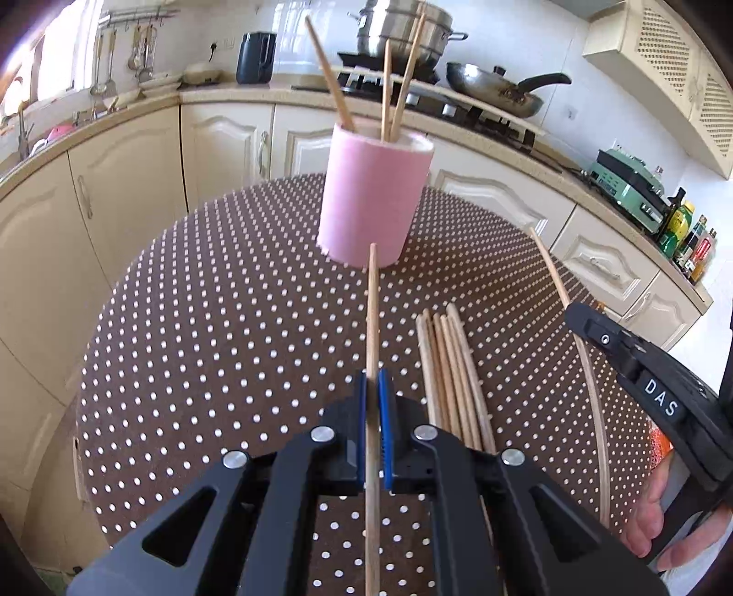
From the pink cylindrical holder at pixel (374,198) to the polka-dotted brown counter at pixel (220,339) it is 0.147 meters.
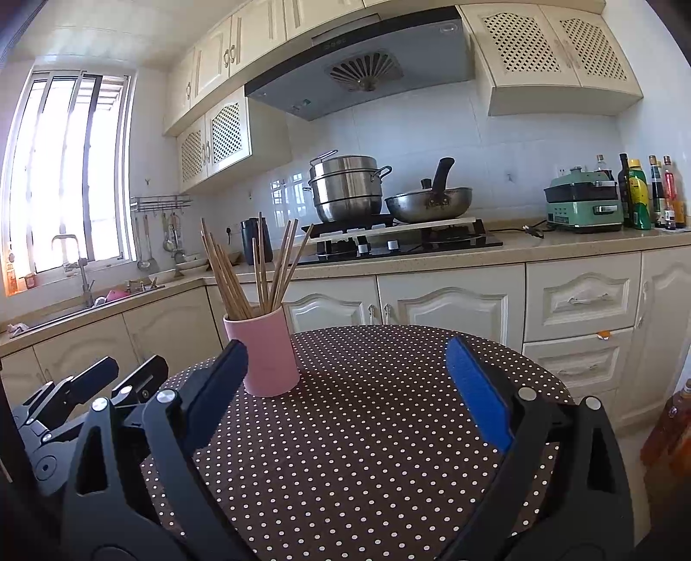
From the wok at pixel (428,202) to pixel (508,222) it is 0.536 meters.
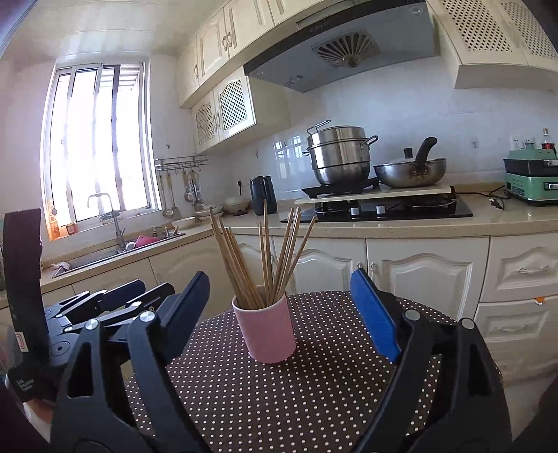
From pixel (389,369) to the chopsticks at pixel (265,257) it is 0.266 meters.
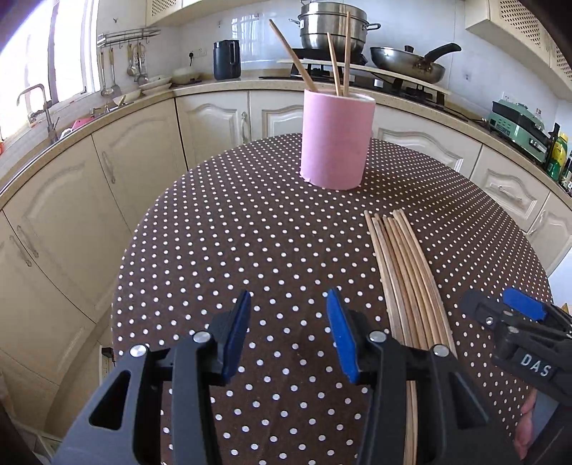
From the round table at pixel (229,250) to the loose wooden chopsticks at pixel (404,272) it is 0.148 meters.
